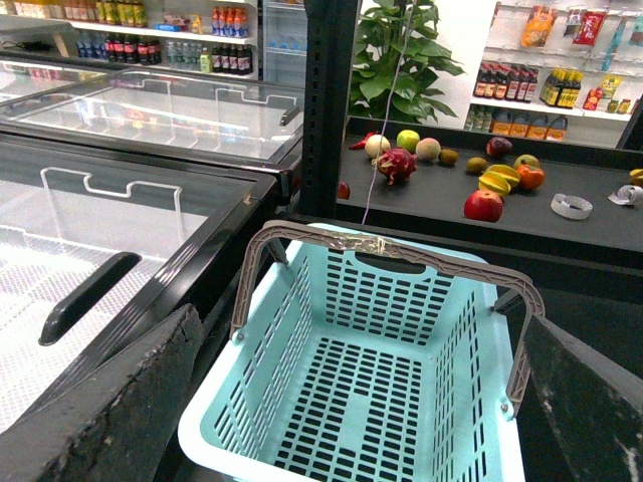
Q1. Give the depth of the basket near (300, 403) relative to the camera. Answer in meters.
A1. approx. 0.587 meters

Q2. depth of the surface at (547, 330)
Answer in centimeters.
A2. approx. 9.0 centimeters

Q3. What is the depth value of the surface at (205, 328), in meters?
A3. approx. 0.609 meters

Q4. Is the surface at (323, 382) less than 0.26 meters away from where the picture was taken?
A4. no

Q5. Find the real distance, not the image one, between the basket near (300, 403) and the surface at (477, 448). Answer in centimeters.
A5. approx. 26.9 centimeters

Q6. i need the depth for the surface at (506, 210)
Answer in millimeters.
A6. approx. 1180 millimeters

